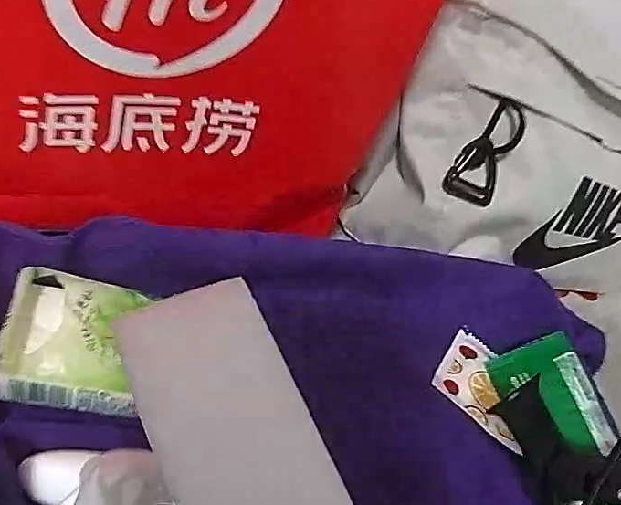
Which has more distance from the camera: the grey-white flat card @ (252,477) or the surface at (432,376)?
A) the grey-white flat card @ (252,477)
B) the surface at (432,376)
Answer: B
Compare the depth of the white Nike bag @ (544,184) and the green tissue pack @ (65,344); which is closer to the camera?
A) the white Nike bag
B) the green tissue pack
Answer: B
The grey-white flat card @ (252,477) to the purple towel @ (362,331), how far?
A) 0.14 m
B) 0.21 m
Answer: B
Is the purple towel @ (362,331) less than 0.6 m out from the lens?
A) Yes
B) No
Answer: A
Between the surface at (46,14) and the surface at (194,261), what's closest to the camera?
A) the surface at (46,14)
B) the surface at (194,261)
Answer: A
Would you say the surface at (267,157) or the surface at (437,307) is farther from the camera?
A) the surface at (267,157)
B) the surface at (437,307)
Answer: B
